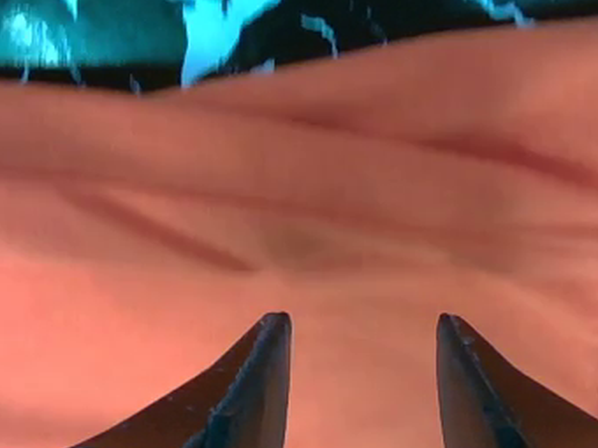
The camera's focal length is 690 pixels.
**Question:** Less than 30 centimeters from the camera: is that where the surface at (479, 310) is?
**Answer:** yes

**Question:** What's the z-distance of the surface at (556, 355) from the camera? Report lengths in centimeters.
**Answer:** Approximately 17.0 centimeters.

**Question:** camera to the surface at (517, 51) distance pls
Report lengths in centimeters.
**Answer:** Around 12.8 centimeters.

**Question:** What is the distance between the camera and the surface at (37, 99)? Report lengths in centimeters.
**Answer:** Looks like 13.4 centimeters.

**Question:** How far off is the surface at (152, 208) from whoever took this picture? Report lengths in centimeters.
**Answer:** Depth: 14.5 centimeters.

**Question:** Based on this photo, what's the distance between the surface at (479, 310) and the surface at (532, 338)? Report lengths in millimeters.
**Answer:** About 17 millimeters apart.

